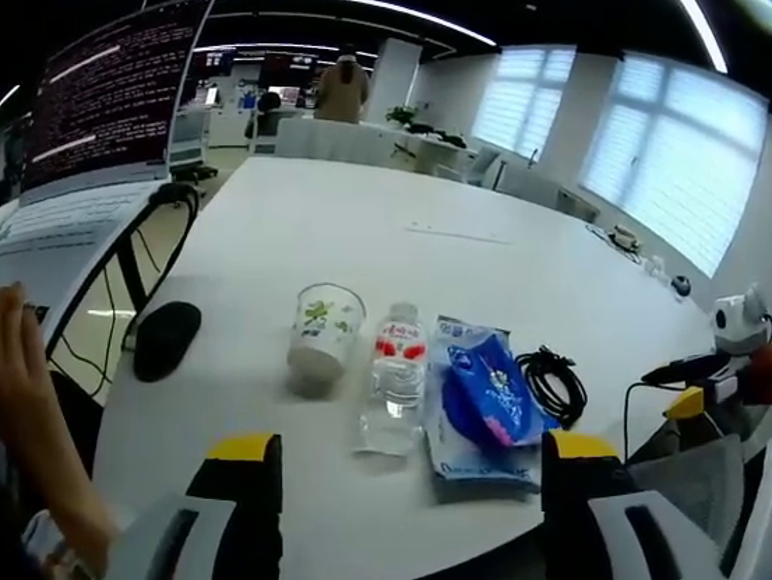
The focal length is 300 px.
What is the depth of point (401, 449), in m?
0.232
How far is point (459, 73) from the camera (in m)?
4.074
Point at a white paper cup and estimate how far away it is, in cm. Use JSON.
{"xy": [330, 313], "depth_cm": 26.0}
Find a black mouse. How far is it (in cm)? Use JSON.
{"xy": [166, 331], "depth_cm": 21.9}
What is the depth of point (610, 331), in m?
0.512
